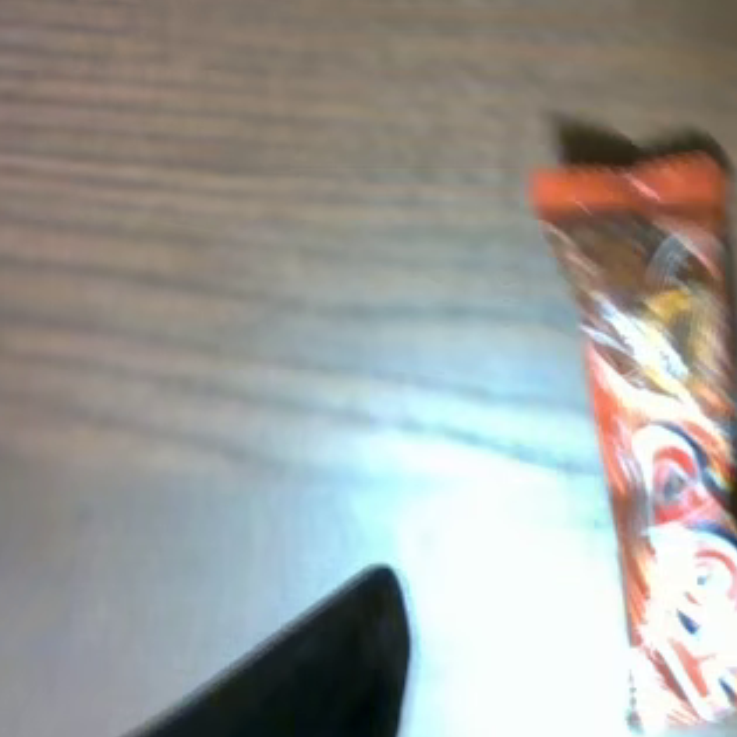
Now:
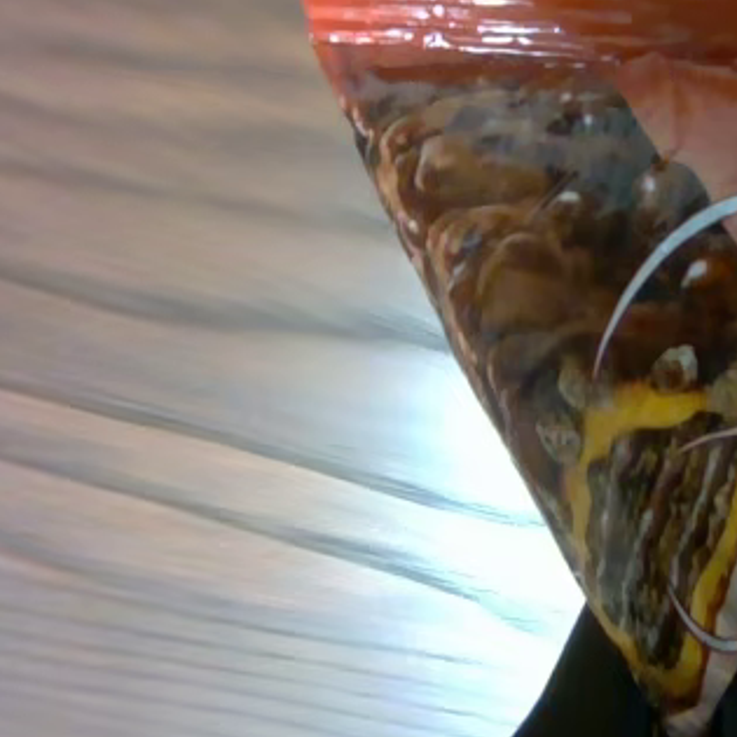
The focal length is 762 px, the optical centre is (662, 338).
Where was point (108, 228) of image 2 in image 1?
[345, 274]
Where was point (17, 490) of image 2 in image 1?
[271, 416]
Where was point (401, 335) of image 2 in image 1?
[479, 311]
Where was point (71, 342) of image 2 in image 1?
[317, 331]
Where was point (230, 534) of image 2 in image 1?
[386, 426]
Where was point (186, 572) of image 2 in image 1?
[359, 452]
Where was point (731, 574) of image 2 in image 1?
moved
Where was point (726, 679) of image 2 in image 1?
on the gripper
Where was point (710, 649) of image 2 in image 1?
on the gripper
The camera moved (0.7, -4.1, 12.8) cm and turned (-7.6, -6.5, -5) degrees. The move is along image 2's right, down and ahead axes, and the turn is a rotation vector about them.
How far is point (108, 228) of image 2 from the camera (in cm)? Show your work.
In image 1: (345, 274)
Lens distortion: small
Corrected for the turn = (345, 274) rotated by (7.6, 6.5, 5) degrees = (447, 152)
Shift in x = 447 − 108 = 339 px
Pixels from centre = 447 − 662 = -215 px
Depth = (focal length × move right − pixels from centre × move ahead) / shift = (762 × 0.7 − (-215) × 12.8) / 339 = (533.4 − (-2752)) / 339 = 3285.4 / 339 = 9.7 cm
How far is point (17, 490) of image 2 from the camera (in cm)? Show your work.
In image 1: (271, 416)
Lens distortion: too large to triangulate
Estimated depth ≈ 11.7 cm
